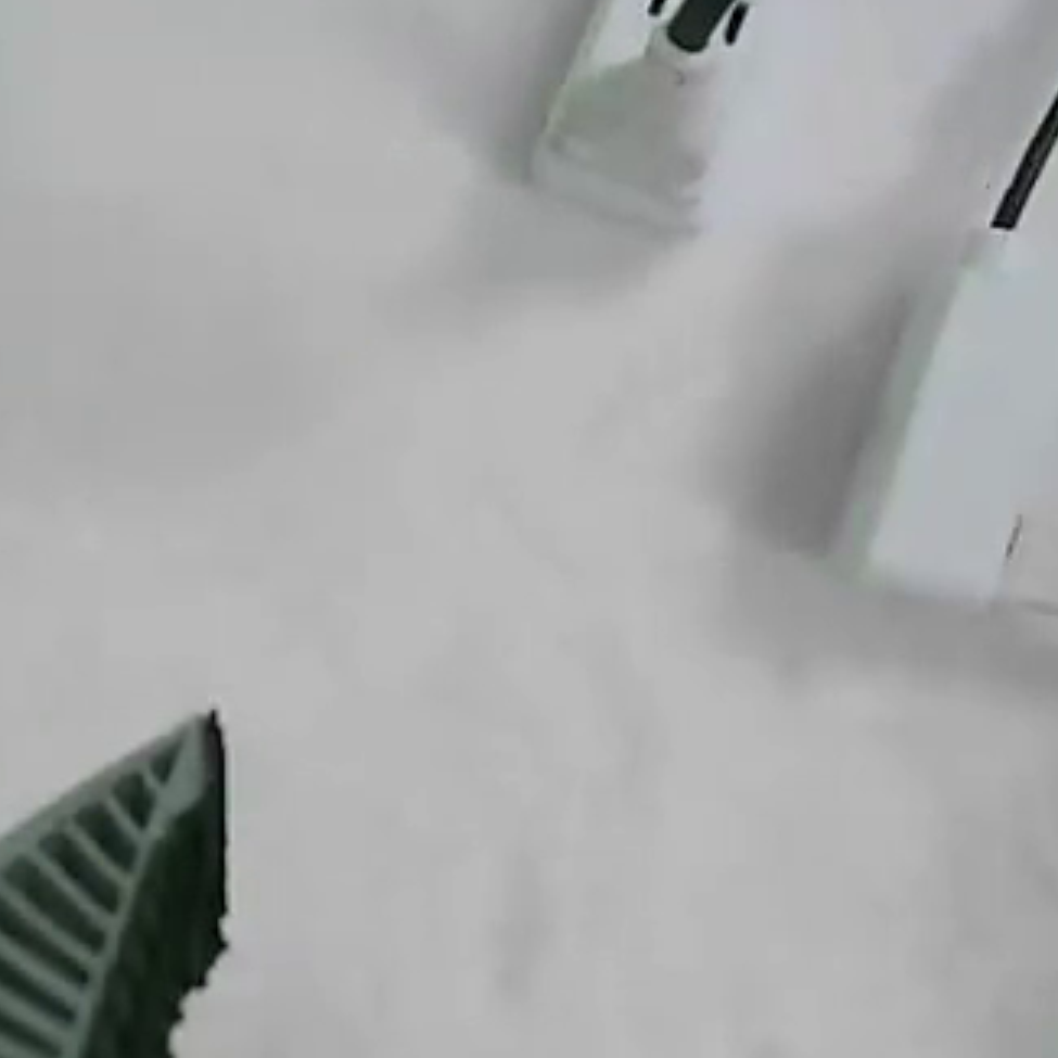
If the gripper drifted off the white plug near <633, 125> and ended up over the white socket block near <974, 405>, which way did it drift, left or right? Right.
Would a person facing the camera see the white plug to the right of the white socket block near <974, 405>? Yes.
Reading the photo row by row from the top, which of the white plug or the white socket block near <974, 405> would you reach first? The white plug.
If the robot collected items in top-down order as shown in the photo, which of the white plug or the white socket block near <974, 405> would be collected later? The white socket block.
